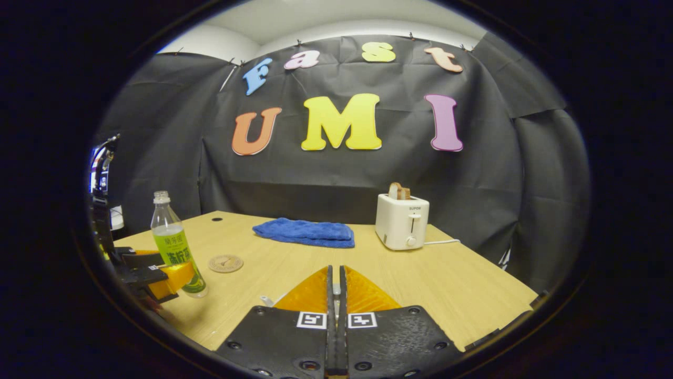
farther object (pixel column 363, row 82 | pixel column 345, row 263): pixel column 363, row 82
pixel column 433, row 148 distance to camera: 59.0 centimetres
distant one of pixel column 479, row 195, pixel column 310, row 91: pixel column 310, row 91
deeper object, pixel column 309, row 87 vs pixel column 281, row 287: pixel column 309, row 87
spatial distance pixel column 479, row 195 to pixel column 345, row 263: 68.1 centimetres
